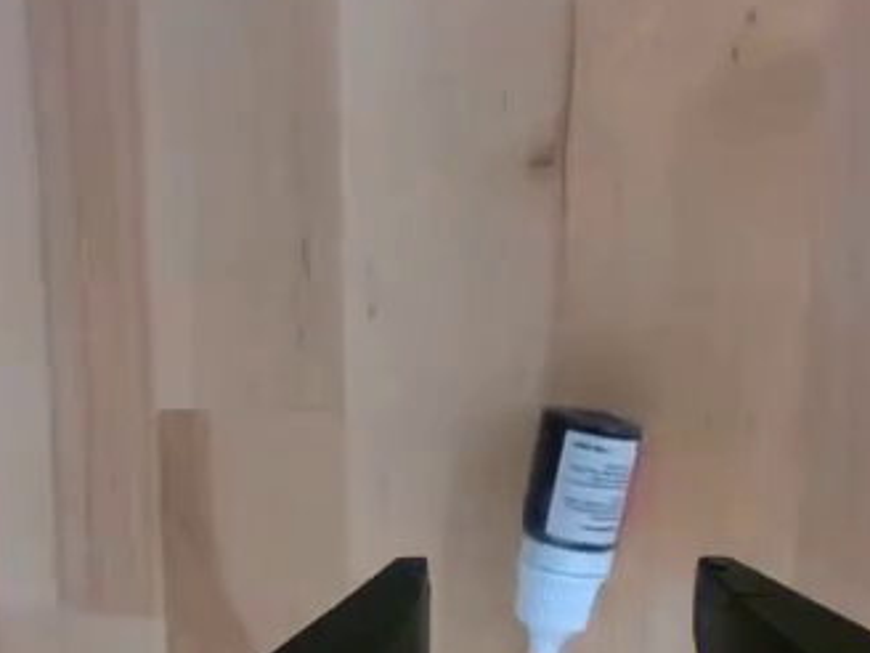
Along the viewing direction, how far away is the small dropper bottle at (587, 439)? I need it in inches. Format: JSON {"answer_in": 6.0}
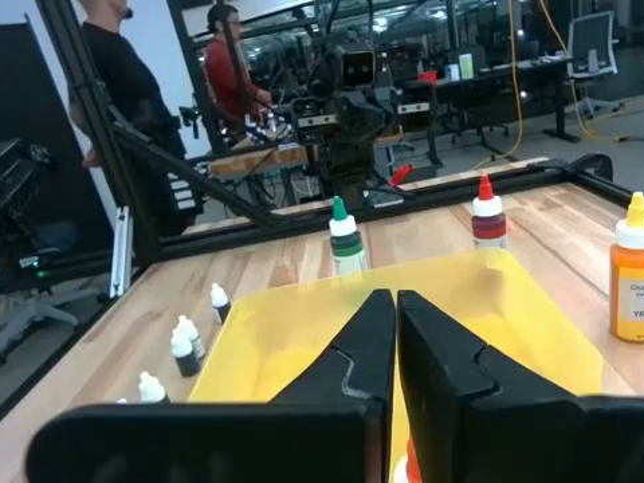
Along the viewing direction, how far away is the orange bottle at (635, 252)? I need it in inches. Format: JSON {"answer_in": 12.6}
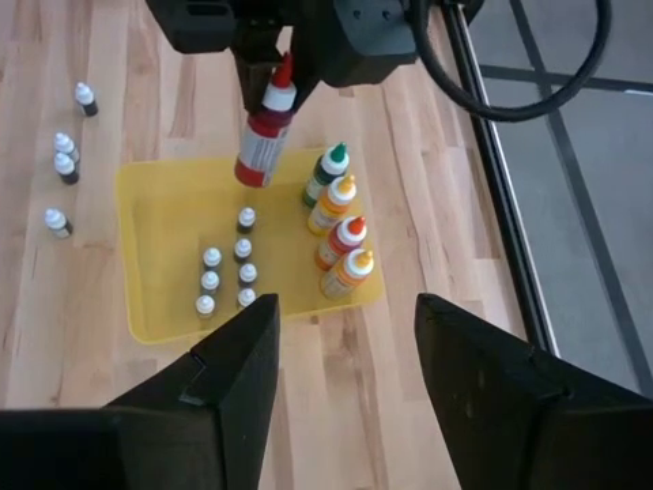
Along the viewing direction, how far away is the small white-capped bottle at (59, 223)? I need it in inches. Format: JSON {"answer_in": 17.7}
